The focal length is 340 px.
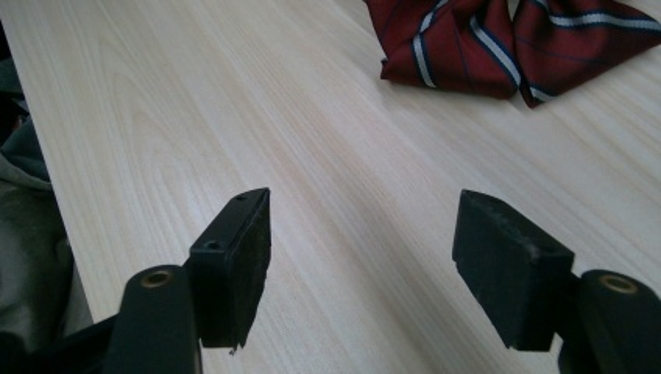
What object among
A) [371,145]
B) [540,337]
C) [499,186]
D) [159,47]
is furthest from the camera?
[159,47]

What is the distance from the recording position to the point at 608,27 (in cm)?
15.1

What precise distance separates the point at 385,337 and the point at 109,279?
0.150m

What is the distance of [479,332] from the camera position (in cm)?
14.1

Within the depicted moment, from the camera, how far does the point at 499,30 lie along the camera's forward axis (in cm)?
16.0

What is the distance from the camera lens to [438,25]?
0.528 ft

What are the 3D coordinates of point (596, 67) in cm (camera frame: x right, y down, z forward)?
(12.3, -5.5, 15.5)

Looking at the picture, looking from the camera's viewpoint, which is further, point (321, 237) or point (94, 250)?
point (94, 250)

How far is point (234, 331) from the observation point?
70 millimetres

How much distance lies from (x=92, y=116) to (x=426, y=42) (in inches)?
8.67

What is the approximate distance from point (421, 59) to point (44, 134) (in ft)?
0.835

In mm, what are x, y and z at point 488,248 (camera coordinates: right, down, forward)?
(39, 15, 82)

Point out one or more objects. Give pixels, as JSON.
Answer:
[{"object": "striped tie", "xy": [507, 42]}]

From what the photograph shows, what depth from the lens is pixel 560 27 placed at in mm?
160

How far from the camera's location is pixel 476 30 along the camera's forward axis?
165 mm

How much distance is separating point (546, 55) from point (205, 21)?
21.2cm

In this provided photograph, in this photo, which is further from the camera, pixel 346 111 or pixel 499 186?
pixel 346 111

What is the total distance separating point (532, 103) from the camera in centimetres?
16.4
